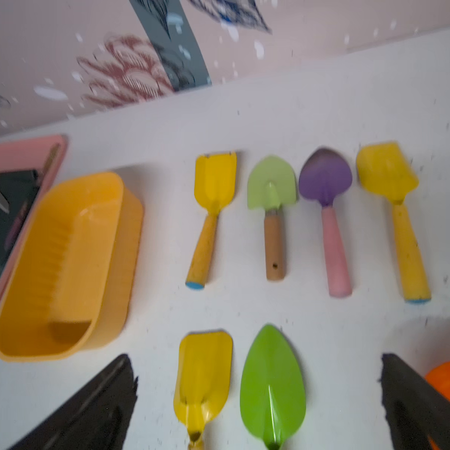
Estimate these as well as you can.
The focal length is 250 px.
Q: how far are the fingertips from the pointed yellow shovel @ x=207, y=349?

It measures 22.7 centimetres.

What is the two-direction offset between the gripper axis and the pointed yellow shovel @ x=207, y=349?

It's 5.6 centimetres to the left and 16.9 centimetres down in the gripper's frame.

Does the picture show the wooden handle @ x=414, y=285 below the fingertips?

No.

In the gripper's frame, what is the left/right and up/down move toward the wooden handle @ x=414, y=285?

In the gripper frame, pointing the fingers straight at the wooden handle @ x=414, y=285 calls for a shift of 16.8 centimetres to the right and 8.4 centimetres down.

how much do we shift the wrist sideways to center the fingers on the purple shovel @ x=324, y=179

I'd say 9.4 centimetres to the right.

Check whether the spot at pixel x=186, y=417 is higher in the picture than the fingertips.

No.

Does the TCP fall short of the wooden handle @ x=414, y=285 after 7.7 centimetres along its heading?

Yes.

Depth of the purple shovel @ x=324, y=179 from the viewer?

Roughly 33.9 centimetres from the viewpoint.

